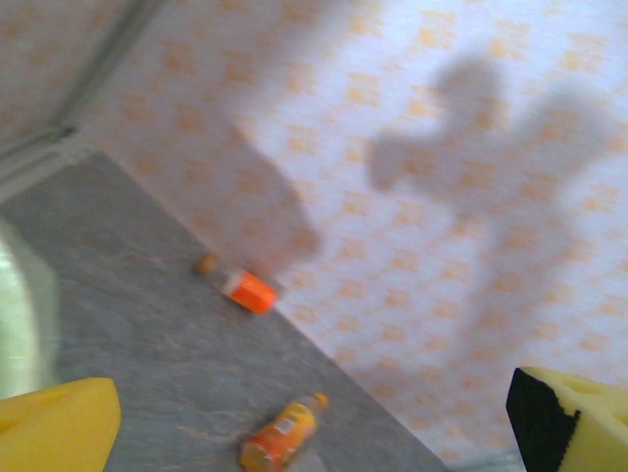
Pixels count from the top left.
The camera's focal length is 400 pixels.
Q1. Let me know the depth of pixel column 385, row 432. Report lengths in centimeters. Roughly is fine. Digits only.
A1. 91

Q2. What's the z-distance of pixel column 294, row 454 from the camera in centimeters? Roughly is fine. Digits only.
A2. 62

Q3. Pixel column 179, row 415 from pixel column 166, row 304, distance in centimeters? Roughly is fine. Digits only.
A3. 17

Q4. Do you think pixel column 179, row 415 or pixel column 560, row 248 is closer to the camera?
A4. pixel column 179, row 415

Q5. From the camera, how far is pixel column 563, row 136 in centimeters? Roughly is fine. Digits only.
A5. 57

Q6. How far from the camera would you say pixel column 166, row 304 is in centimeters? Roughly is fine. Digits only.
A6. 63

Q7. For this image, determine the depth of pixel column 329, row 453. Report lengths in centimeters. Roughly is fine. Digits only.
A7. 74

Q8. I'm wondering how far pixel column 560, row 248 is from pixel column 385, row 432. Report lengths in centimeters. Roughly is fine. Digits only.
A8. 56

